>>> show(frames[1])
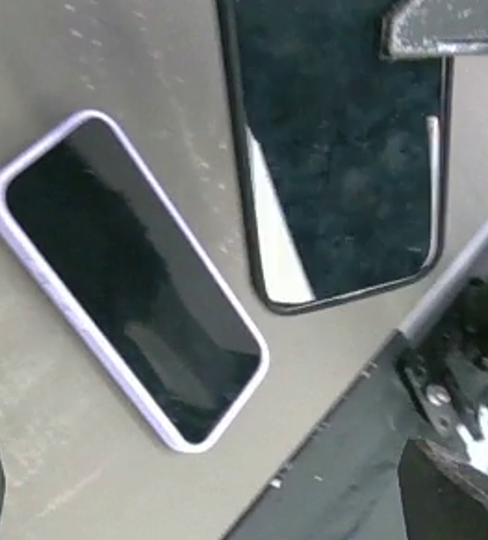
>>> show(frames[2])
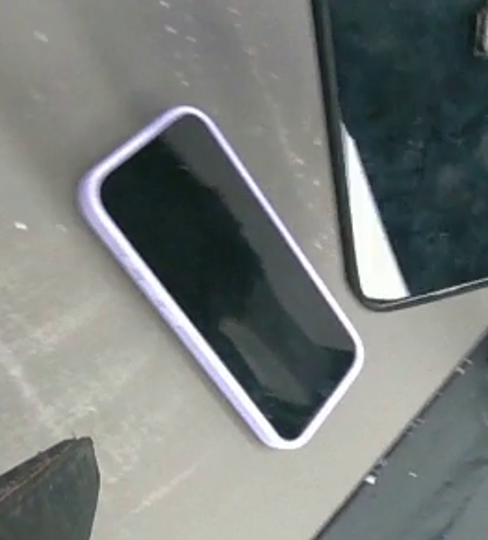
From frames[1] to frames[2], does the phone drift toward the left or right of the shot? right
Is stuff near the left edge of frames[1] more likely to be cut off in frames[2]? no
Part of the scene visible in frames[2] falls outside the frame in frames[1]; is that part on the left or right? left
